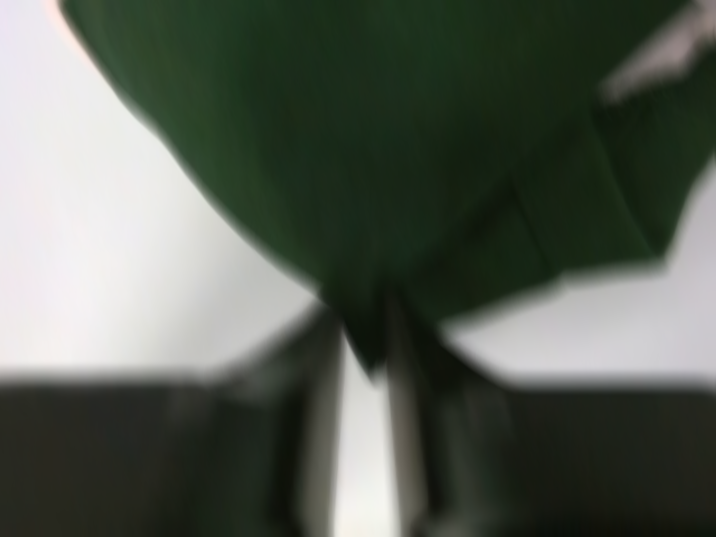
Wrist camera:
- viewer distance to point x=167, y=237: 177 millimetres
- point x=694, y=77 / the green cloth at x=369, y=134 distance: 90 millimetres
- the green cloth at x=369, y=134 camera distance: 122 millimetres
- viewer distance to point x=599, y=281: 152 millimetres
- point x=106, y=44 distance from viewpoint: 115 millimetres
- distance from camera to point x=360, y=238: 132 millimetres
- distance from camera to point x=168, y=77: 115 millimetres
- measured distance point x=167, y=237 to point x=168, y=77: 80 millimetres
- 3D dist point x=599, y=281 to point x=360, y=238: 90 millimetres
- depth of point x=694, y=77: 115 millimetres
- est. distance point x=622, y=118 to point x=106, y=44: 147 millimetres
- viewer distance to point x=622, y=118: 124 millimetres
